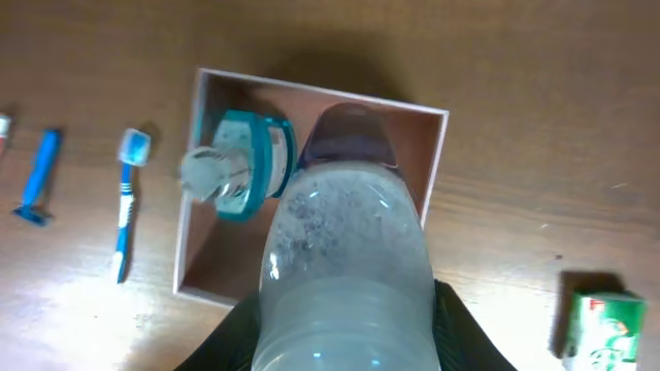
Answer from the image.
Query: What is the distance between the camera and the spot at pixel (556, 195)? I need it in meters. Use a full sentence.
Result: The camera is separated from the spot at pixel (556, 195) by 0.331 meters.
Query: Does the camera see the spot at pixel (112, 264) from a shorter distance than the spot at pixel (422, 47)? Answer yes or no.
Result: No
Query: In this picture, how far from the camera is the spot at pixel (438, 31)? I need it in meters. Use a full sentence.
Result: The spot at pixel (438, 31) lies at roughly 0.324 meters from the camera.
